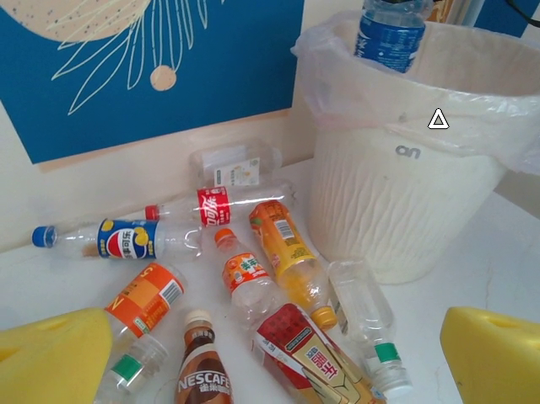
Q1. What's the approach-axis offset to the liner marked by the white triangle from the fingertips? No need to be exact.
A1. around 0.23m

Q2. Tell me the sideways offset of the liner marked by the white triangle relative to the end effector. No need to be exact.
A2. right: 0.15m

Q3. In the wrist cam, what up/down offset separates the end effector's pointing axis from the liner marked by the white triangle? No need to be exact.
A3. up: 0.01m

